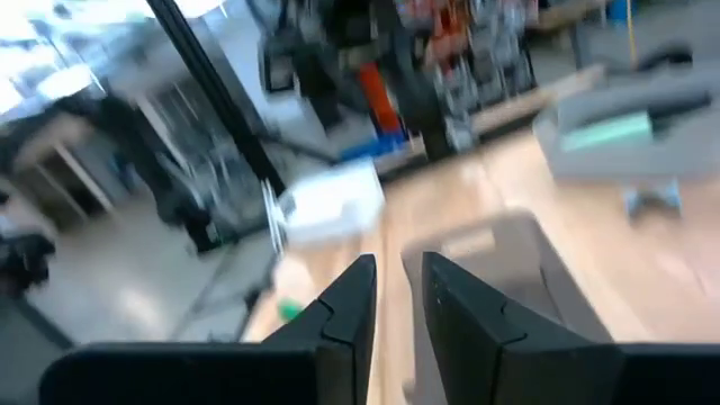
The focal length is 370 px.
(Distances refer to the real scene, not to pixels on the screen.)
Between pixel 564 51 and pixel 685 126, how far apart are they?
349.8cm

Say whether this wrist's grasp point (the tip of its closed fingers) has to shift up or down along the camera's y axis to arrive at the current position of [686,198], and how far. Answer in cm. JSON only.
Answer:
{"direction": "up", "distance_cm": 2.6}

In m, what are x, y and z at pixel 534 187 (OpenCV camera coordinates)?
(0.256, -0.027, 0.535)

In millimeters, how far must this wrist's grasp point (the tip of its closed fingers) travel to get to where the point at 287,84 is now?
278

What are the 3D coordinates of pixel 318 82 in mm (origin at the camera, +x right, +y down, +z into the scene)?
(-39, -113, 335)

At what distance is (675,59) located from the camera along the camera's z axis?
0.62 meters

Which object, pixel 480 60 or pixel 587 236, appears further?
pixel 480 60

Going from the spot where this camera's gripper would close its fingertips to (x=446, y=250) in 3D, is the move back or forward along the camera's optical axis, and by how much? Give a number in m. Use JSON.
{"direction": "forward", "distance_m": 0.292}

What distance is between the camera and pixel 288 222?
0.71 metres

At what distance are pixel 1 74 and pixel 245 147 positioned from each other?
379.9cm

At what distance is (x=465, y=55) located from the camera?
2.19 meters

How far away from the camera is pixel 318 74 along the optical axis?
33.0 cm

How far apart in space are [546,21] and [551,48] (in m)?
1.56

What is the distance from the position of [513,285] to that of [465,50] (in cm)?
210.1

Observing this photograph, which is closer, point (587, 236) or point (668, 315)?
point (668, 315)

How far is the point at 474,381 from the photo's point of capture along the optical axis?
2.70 inches

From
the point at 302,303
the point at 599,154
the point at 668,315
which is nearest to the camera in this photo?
the point at 668,315

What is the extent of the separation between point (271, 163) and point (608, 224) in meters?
0.61

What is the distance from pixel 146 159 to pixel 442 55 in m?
1.88

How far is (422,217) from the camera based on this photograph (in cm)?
60.6

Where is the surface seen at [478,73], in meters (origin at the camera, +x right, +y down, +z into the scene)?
(0.712, -0.802, 2.207)

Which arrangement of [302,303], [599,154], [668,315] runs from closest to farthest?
1. [668,315]
2. [599,154]
3. [302,303]

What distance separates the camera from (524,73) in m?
2.15

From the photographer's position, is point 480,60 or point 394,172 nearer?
point 394,172

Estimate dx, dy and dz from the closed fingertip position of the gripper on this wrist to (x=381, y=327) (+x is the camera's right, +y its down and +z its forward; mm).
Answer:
(14, 126, 323)

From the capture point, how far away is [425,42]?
38.4 centimetres

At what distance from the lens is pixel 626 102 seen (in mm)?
509
